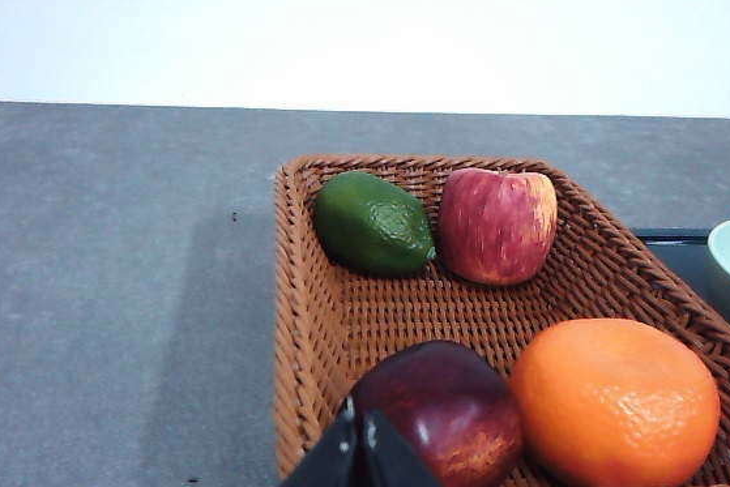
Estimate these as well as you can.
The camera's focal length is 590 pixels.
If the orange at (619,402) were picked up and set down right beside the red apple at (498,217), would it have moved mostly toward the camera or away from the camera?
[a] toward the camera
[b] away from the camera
b
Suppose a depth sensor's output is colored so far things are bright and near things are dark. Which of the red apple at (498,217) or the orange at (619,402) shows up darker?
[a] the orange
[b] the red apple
a
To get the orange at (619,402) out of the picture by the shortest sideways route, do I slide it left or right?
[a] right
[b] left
a
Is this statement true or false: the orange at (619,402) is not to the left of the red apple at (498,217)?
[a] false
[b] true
b
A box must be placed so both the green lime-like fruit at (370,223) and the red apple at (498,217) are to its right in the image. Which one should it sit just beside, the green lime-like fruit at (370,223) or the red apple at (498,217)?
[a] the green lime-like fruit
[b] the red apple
a
